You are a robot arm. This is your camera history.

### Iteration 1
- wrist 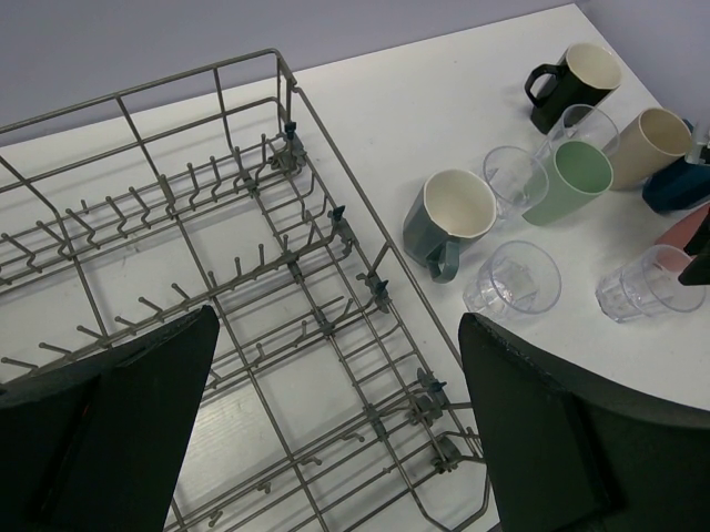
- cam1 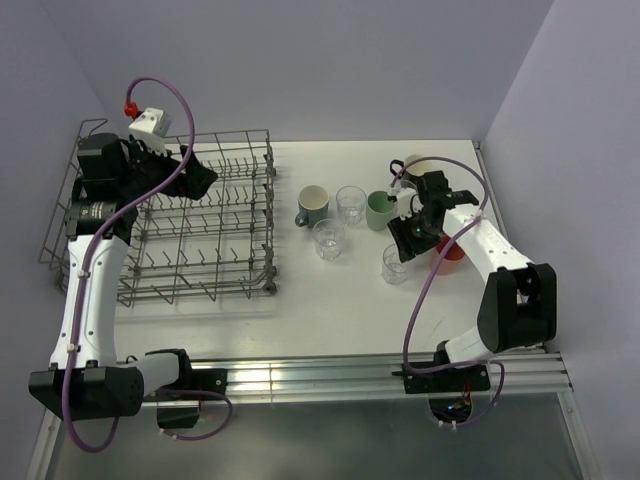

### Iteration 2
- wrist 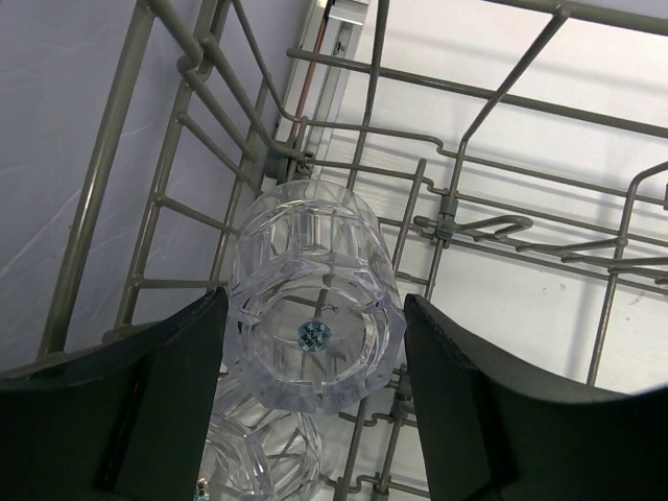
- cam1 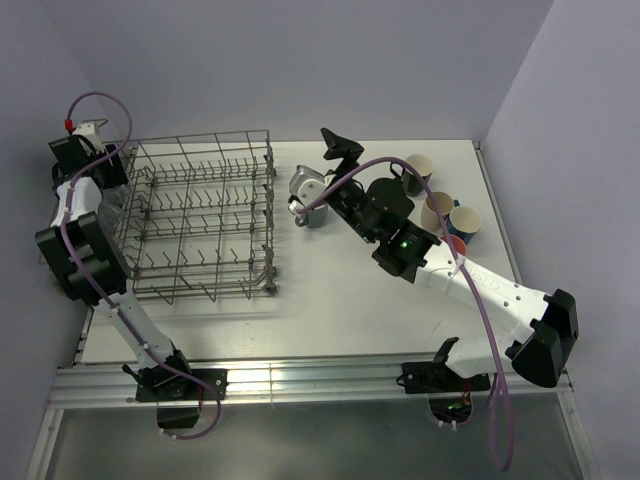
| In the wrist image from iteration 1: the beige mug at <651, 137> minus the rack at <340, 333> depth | 11.1 centimetres |
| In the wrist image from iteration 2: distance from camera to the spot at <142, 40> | 9.6 centimetres |
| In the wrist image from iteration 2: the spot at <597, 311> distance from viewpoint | 27.2 centimetres |
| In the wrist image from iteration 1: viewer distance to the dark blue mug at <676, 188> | 59.8 centimetres |
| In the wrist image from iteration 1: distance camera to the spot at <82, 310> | 44.6 centimetres |
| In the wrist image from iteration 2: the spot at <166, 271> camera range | 16.9 centimetres |
